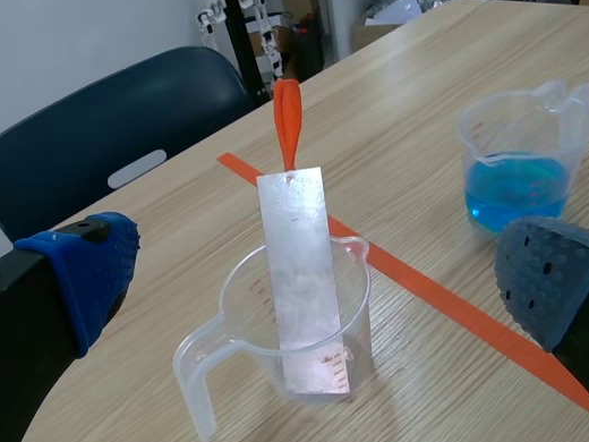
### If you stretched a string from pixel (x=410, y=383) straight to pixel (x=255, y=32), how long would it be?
~204.8 cm

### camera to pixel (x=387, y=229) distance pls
~41.2 cm

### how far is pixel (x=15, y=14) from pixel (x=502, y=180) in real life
~125.1 cm

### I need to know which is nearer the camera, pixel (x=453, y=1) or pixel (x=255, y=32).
pixel (x=453, y=1)

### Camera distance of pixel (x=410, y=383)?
~29.6 cm

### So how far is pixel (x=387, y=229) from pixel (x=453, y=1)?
~58.8 cm

